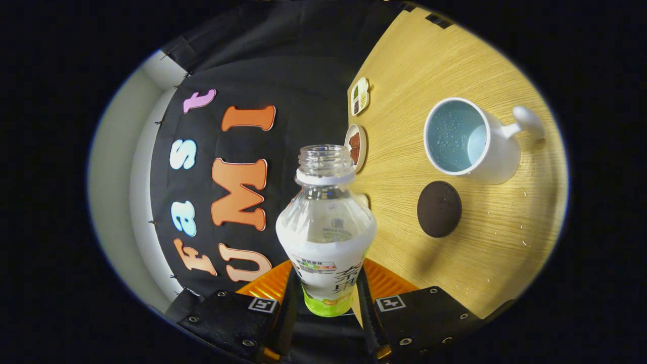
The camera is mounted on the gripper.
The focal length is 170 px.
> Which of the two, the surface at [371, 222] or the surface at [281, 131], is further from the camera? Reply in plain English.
That would be the surface at [281, 131].
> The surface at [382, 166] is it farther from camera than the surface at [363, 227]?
Yes
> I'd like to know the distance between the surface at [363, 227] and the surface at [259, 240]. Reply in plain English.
76.0 centimeters
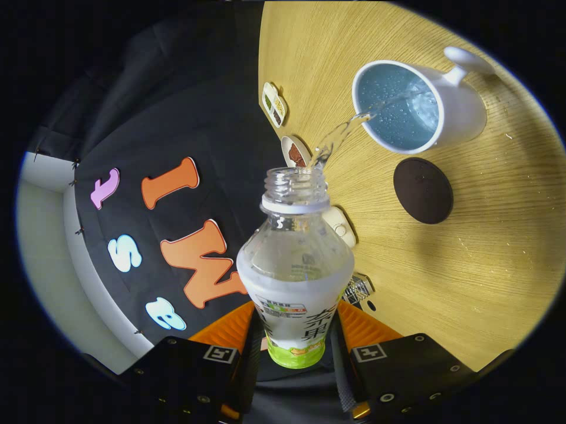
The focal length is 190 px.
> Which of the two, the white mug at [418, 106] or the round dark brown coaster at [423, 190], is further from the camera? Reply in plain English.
That would be the round dark brown coaster.
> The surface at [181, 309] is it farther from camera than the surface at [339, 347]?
Yes
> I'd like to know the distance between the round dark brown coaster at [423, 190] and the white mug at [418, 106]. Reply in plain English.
13.1 centimeters
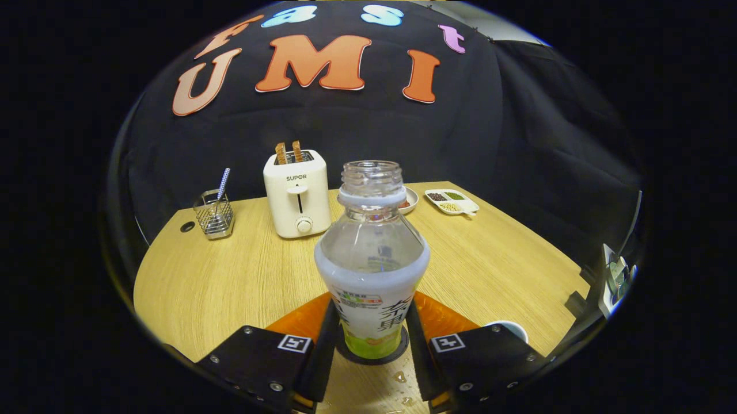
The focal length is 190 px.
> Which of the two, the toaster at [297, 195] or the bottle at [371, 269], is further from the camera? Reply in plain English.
That would be the toaster.
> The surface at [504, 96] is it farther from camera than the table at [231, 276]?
Yes
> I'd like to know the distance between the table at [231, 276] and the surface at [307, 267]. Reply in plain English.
14.5 centimeters
